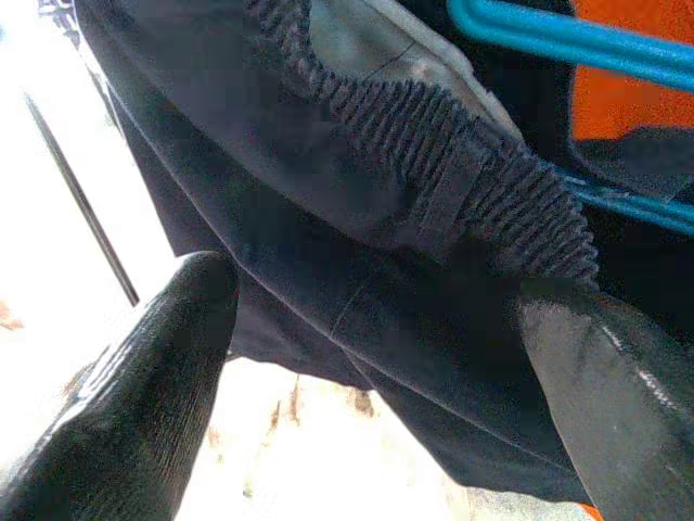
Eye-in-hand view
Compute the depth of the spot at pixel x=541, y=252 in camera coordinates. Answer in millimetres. That's 94 millimetres.
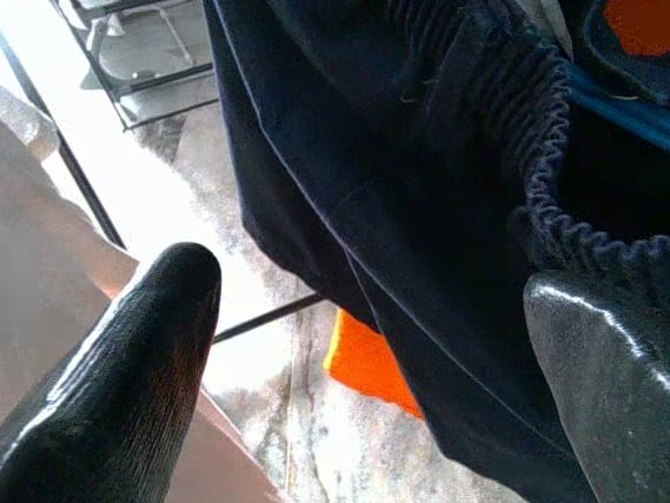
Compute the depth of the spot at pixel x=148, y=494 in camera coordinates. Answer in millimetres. That's 70 millimetres.
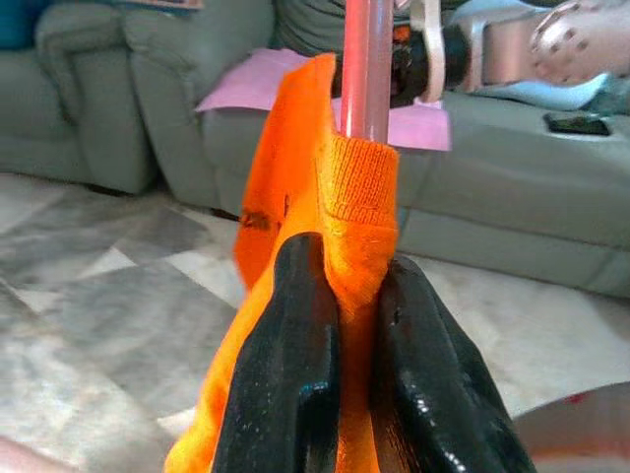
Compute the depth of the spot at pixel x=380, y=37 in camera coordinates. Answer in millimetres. That's 77 millimetres.
